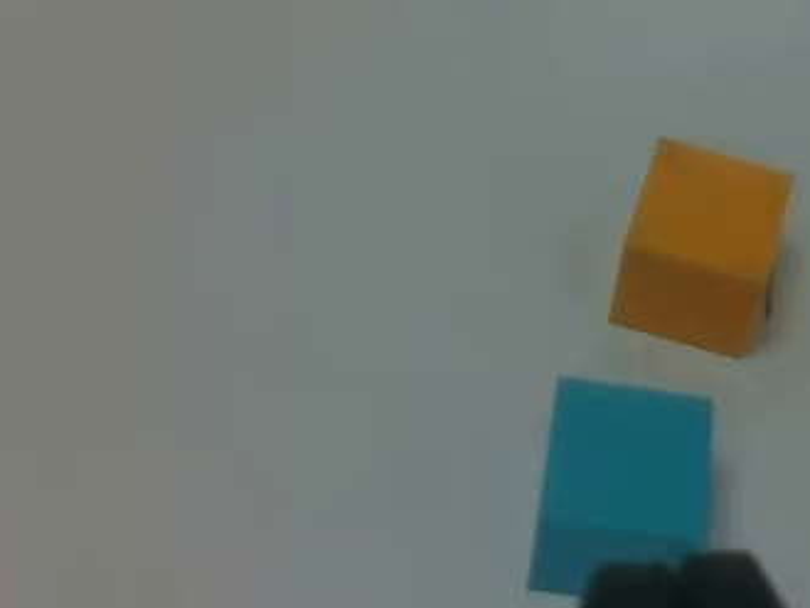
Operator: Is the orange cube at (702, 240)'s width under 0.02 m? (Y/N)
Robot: N
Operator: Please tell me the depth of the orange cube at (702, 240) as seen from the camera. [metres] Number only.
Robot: 0.402
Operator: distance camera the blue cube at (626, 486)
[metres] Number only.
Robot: 0.355
